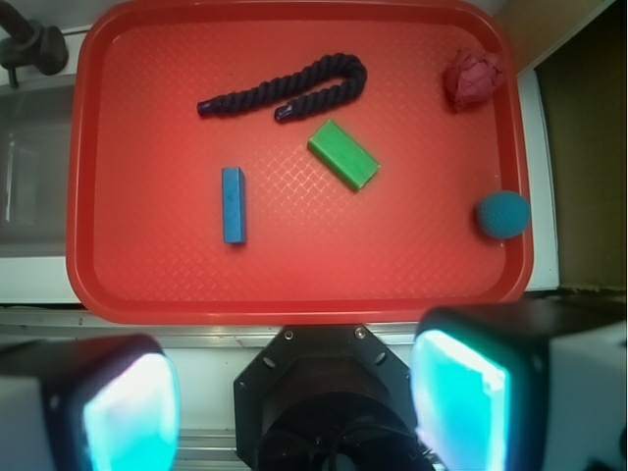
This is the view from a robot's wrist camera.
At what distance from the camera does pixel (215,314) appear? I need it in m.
0.272 m
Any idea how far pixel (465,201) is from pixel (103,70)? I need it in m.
0.363 m
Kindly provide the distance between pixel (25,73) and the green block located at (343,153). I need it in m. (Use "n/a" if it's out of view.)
0.334 m
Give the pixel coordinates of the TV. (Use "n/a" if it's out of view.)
n/a
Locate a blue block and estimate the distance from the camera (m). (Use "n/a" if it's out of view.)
(234,205), 0.268 m
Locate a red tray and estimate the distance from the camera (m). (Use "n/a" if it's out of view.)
(295,295), 0.284 m
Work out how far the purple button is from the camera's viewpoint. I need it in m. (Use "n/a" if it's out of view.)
n/a
